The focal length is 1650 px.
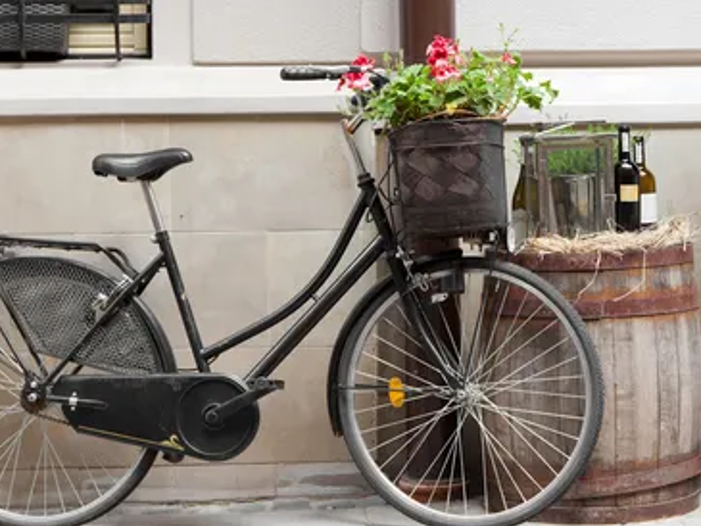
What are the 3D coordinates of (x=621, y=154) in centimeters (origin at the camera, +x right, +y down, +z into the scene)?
(85, -34, 515)

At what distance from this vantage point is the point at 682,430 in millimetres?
5033

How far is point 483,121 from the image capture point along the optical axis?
15.5 ft

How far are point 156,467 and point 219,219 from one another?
2.78 ft

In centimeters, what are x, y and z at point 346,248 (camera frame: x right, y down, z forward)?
(-1, -5, 518)

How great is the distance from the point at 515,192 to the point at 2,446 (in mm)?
1862

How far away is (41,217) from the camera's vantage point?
5.39 meters

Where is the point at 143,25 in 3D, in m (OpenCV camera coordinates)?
(-0.71, -0.81, 5.62)

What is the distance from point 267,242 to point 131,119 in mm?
596

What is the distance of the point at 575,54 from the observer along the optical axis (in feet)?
17.9

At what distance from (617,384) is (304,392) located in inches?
42.9

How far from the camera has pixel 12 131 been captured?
17.6 feet

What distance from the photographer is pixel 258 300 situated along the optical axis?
17.8 ft

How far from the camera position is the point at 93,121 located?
536 cm

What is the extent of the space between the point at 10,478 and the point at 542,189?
197cm

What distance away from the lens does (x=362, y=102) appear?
4973 mm

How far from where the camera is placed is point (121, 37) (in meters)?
5.62

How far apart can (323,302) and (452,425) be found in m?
0.64
